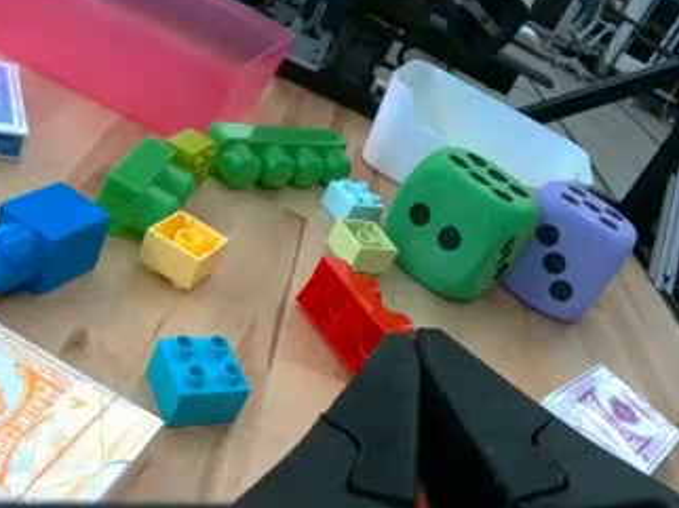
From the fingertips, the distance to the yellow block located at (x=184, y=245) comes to 10.0 inches.
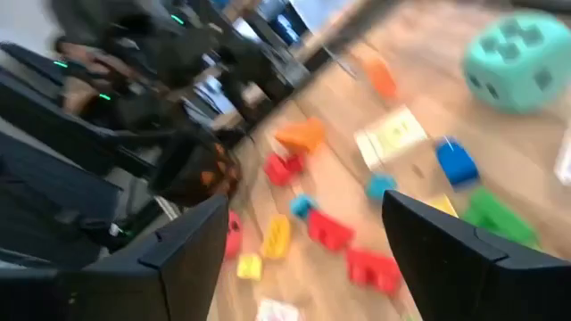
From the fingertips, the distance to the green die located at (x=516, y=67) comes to 13.0 inches.
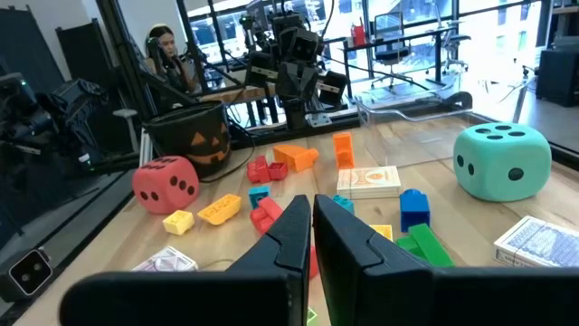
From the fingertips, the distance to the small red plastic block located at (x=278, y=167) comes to 17.3 inches.
